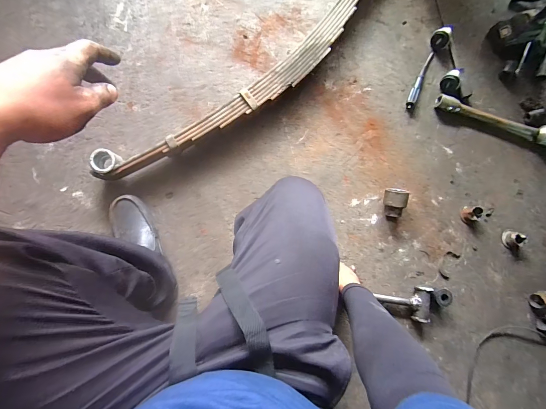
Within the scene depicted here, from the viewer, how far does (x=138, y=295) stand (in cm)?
56.3

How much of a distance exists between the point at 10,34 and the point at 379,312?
1.109 meters

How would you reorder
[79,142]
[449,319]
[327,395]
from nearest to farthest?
[327,395] < [79,142] < [449,319]

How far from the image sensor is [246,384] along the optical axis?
347mm

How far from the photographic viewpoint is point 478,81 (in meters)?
0.889

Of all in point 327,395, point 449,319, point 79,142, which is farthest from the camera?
point 449,319

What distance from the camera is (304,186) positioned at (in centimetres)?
55.6

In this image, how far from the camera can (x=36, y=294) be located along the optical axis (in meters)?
0.310

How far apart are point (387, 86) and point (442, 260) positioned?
54.5cm

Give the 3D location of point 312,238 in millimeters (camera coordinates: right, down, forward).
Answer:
(70, 61, 511)

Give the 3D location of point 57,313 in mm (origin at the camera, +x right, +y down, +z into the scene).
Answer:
(-243, 123, 323)

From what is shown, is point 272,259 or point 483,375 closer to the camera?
point 272,259

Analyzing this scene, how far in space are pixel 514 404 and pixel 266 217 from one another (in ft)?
3.317

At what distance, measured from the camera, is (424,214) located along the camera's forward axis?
2.826ft

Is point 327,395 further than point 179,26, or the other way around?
point 179,26

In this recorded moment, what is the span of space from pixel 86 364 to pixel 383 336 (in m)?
0.389

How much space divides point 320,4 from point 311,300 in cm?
85.2

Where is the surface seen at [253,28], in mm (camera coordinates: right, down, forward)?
(-57, -519, 841)

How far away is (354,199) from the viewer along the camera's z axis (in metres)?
0.831

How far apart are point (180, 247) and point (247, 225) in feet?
0.987

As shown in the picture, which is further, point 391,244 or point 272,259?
point 391,244

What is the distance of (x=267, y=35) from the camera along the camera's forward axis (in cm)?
84.3

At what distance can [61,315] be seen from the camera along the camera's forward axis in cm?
32.6
